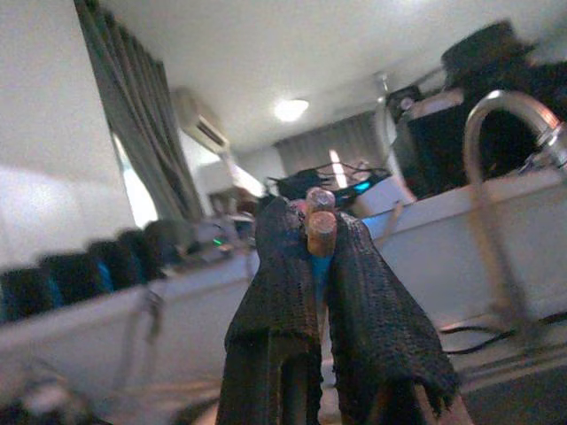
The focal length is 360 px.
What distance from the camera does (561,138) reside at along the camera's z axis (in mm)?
303

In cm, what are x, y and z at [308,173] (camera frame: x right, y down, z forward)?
(3.7, -7.0, 58.1)

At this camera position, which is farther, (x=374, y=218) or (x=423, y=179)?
(x=423, y=179)

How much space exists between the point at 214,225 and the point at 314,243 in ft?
2.665

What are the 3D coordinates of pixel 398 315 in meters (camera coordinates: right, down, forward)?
(0.020, 0.018, 0.063)

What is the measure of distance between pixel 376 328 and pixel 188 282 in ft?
1.712

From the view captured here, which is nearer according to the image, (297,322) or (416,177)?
(297,322)

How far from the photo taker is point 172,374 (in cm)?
55.5

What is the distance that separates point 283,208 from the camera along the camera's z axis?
0.318ft

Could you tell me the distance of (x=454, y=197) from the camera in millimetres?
523

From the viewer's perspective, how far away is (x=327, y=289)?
0.084m

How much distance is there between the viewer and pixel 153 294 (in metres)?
0.544

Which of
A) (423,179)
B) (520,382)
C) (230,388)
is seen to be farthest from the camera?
(423,179)

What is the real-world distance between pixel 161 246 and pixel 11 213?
1.495ft

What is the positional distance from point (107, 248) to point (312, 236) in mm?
645

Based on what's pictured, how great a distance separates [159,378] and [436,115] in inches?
25.22

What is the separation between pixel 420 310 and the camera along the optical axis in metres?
0.067

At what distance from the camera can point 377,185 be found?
51.2 centimetres

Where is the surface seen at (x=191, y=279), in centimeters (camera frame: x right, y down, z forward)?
(-14.5, 9.7, 54.8)

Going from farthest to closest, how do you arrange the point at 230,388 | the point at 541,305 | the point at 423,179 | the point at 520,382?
the point at 423,179 > the point at 541,305 > the point at 520,382 > the point at 230,388

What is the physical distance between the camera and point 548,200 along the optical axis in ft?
1.696

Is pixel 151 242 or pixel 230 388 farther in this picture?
pixel 151 242
